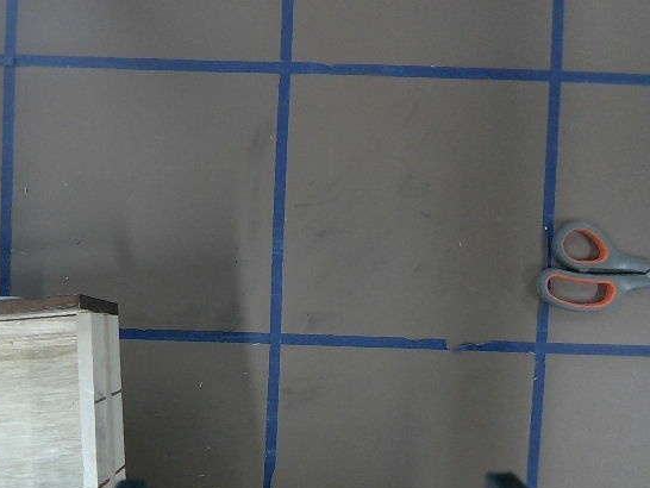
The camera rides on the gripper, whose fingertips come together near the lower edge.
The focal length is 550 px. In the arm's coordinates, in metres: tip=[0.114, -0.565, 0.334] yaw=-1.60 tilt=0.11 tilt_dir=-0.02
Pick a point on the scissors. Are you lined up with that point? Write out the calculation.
Scissors: at (606, 270)
Where the gripper would land: (289, 354)
Gap right in the image ≈ 0.284 m
Gap up in the image ≈ 0.069 m
Image right, in the arm's axes = (cos(yaw), sin(yaw)) = (cos(-1.60), sin(-1.60)) = (-0.029, -1.000)
Image up, in the arm's axes = (-sin(yaw), cos(yaw)) = (1.000, -0.029)
Move = gap right · image right + gap up · image up = 0.284 · (-0.029, -1.000) + 0.069 · (1.000, -0.029) = (0.061, -0.286) m
Target = tip + move = (0.114, -0.565) + (0.061, -0.286) = (0.175, -0.851) m
Distance to move = √(0.061² + (-0.286)²) = 0.292 m
Lined up (within 0.02 m)? 0.292 ≥ 0.02, so no
